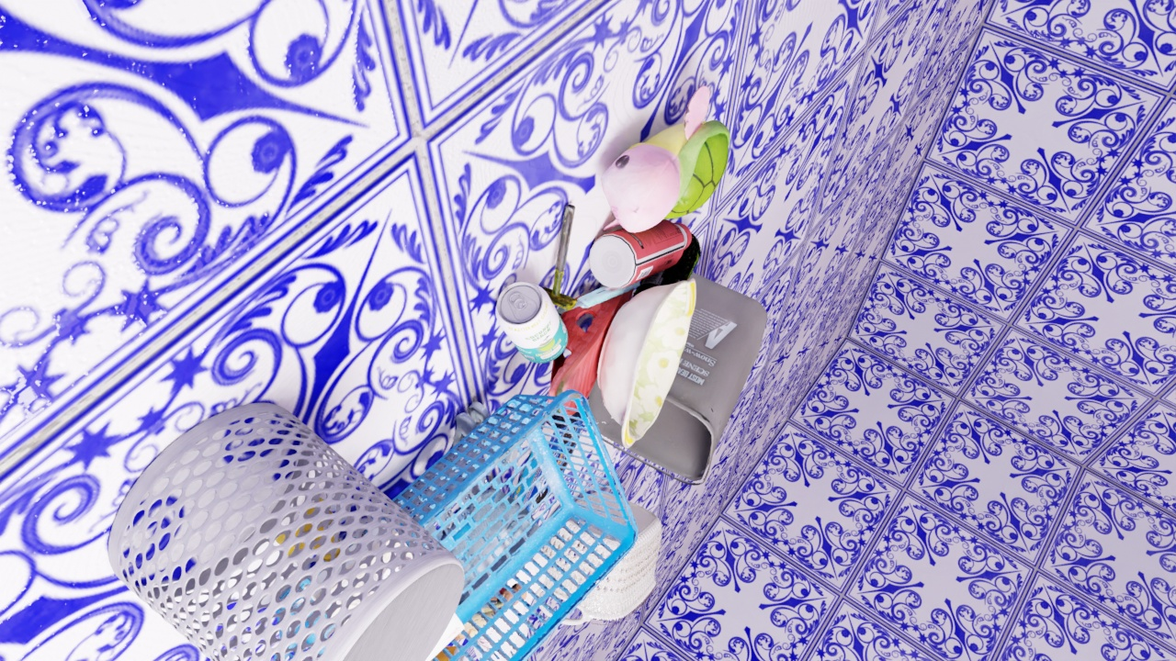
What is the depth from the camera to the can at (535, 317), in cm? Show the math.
Edges: (505, 287), (560, 356)
Actual span parallel to the image plane ~ 8.8 cm
Span in the image = sqrt((560 - 505)**2 + (356 - 287)**2) = 88 px
Focal length ~ 840 px
Depth = focal length * actual span / span in the image = 840 * 8.8 / 88 = 84.0 cm
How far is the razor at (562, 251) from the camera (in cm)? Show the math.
Edges: (565, 205), (567, 310)
Actual span parallel to the image plane ~ 10.6 cm
Span in the image = sqrt((567 - 565)**2 + (310 - 205)**2) = 105 px
Depth = focal length * actual span / span in the image = 840 * 10.6 / 105 = 84.8 cm
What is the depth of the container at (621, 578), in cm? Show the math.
Edges: (645, 508), (576, 625)
Actual span parallel to the image plane ~ 22.1 cm
Span in the image = sqrt((645 - 576)**2 + (625 - 508)**2) = 136 px
Depth = focal length * actual span / span in the image = 840 * 22.1 / 136 = 136.5 cm
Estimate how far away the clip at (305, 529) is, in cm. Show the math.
Edges: (275, 539), (340, 509)
Actual span parallel to the image plane ~ 6.1 cm
Span in the image = sqrt((340 - 275)**2 + (539 - 509)**2) = 72 px
Depth = focal length * actual span / span in the image = 840 * 6.1 / 72 = 71.2 cm
